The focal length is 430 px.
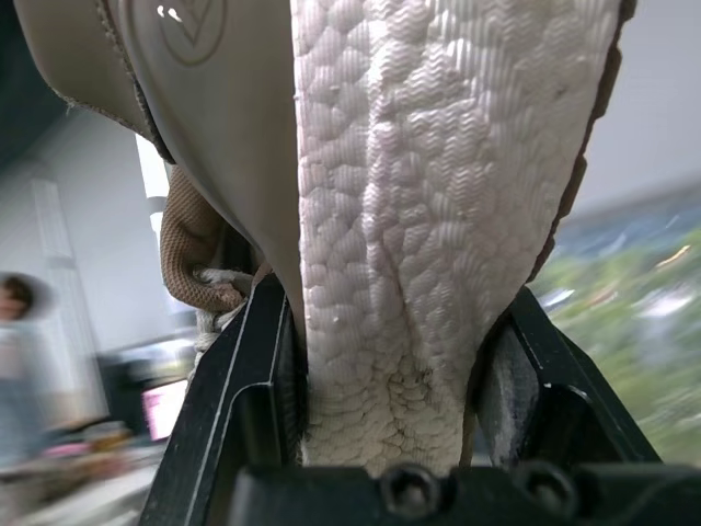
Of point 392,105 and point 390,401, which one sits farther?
point 390,401

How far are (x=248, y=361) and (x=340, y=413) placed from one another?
23 mm

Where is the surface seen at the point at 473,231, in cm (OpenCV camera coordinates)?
(1.7, -0.4, 6.0)

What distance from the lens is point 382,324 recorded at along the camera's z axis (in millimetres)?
67

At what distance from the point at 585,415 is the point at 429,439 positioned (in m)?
0.033

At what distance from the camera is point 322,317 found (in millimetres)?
66

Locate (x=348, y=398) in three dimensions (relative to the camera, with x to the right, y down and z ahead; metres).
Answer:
(0.000, 0.024, 0.075)

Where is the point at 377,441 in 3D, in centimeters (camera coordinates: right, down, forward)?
(0.5, 3.5, 8.3)

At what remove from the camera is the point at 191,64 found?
64mm

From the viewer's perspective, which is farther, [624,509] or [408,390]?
[408,390]

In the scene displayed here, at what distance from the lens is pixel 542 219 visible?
6.2 cm

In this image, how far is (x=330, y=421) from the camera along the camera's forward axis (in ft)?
0.257

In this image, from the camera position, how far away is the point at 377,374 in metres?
0.073

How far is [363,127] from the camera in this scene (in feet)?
0.189

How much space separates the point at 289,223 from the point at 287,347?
20 millimetres

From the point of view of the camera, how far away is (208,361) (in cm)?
6.5

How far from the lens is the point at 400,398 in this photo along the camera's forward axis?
79 mm

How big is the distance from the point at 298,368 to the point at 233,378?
0.58 inches

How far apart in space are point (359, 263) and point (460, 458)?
0.053m
